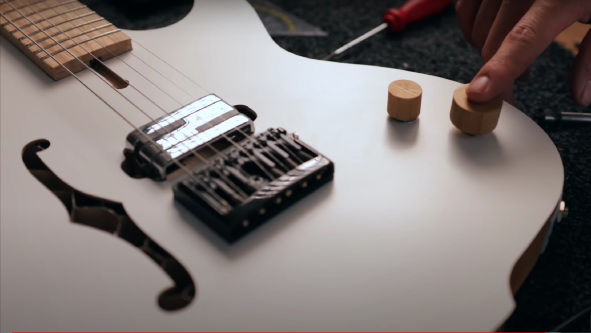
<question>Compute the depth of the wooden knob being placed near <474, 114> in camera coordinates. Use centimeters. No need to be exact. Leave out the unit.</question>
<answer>43</answer>
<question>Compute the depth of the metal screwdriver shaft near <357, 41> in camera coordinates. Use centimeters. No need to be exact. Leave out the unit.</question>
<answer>65</answer>
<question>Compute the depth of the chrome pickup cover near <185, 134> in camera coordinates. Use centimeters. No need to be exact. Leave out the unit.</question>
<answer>44</answer>
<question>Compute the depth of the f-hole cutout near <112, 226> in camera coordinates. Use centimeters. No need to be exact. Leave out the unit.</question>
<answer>42</answer>
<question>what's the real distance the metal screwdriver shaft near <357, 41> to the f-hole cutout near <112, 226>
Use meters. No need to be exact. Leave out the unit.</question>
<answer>0.31</answer>
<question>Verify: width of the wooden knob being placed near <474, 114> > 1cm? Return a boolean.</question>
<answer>true</answer>
